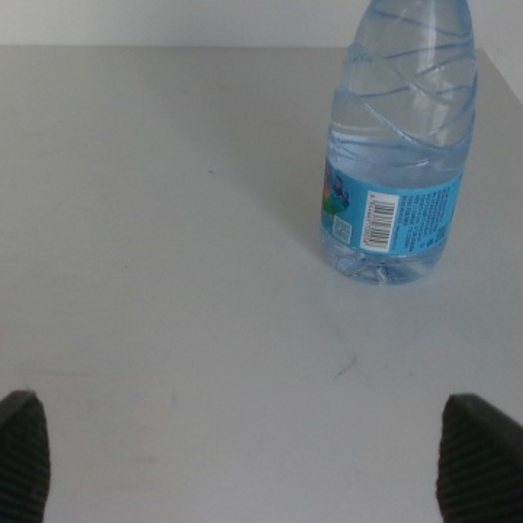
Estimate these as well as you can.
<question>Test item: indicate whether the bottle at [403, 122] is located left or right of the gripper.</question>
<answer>right</answer>
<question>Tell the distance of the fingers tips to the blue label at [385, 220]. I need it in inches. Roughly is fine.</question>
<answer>8</answer>
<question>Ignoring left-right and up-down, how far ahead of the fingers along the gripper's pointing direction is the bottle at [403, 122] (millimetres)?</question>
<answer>192</answer>
